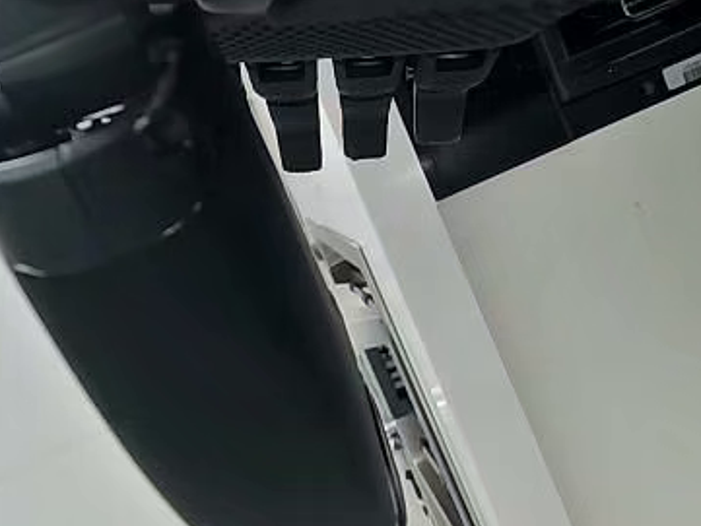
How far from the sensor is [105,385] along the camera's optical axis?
0.07 meters

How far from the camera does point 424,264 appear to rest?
1.128 ft

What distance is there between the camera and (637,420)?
420 millimetres

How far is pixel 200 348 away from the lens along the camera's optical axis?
0.07 metres

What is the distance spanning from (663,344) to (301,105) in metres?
0.35

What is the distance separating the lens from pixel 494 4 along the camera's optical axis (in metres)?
0.06

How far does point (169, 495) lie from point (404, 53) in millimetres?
73

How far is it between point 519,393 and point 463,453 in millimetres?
63

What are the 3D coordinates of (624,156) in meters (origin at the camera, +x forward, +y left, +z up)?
(0.400, -0.175, 0.070)

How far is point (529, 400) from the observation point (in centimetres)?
40.3

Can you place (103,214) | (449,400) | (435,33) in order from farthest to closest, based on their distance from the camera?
(449,400), (435,33), (103,214)

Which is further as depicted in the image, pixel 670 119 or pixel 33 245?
pixel 670 119

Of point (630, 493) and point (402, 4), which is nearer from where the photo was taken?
point (402, 4)

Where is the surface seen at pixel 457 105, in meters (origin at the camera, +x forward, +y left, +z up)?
(0.165, -0.029, 0.044)

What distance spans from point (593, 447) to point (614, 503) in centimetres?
3.9

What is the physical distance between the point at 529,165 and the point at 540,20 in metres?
0.33

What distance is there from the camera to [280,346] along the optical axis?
7.2cm

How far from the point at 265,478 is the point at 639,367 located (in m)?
0.39

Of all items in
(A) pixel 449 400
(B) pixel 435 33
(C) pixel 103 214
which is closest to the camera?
(C) pixel 103 214

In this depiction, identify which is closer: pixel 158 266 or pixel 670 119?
pixel 158 266

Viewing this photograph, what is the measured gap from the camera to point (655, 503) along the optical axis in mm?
427

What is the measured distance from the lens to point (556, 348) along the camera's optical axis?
15.97 inches

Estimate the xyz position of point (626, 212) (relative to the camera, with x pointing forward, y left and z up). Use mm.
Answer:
(404, -176, 34)
